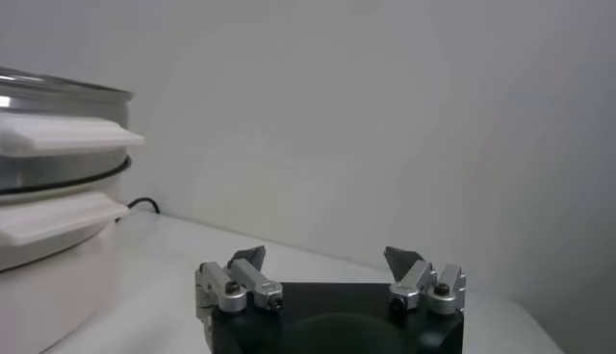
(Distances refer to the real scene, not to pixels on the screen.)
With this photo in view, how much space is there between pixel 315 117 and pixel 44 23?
0.540m

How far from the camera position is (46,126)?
0.193 m

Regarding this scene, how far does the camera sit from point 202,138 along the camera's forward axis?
558 mm

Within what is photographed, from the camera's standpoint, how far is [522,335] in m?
0.417

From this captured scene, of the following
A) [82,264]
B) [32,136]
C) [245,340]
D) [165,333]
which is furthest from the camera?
[165,333]

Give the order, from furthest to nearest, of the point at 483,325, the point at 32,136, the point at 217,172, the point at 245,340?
1. the point at 217,172
2. the point at 483,325
3. the point at 32,136
4. the point at 245,340

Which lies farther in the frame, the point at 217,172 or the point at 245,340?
the point at 217,172

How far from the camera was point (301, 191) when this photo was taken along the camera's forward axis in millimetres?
542

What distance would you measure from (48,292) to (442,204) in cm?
49.3

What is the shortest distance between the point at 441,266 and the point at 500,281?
0.096 m

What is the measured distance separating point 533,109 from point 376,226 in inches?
11.50

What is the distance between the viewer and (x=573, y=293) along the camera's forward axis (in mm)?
496

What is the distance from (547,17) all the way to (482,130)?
0.561 feet

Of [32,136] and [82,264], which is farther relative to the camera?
[82,264]

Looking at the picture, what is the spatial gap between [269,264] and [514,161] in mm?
407

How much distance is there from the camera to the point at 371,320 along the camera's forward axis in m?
0.137

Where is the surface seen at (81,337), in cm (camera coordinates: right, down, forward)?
(-21.1, 14.6, 28.7)

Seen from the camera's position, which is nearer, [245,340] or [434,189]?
[245,340]

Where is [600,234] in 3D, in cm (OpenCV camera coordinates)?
(43.8, 8.5, 47.4)

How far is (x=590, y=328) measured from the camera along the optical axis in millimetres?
502

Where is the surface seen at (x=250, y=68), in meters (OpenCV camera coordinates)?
(-0.101, -0.182, 0.523)

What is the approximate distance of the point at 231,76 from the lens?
531 mm

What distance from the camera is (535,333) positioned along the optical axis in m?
0.427
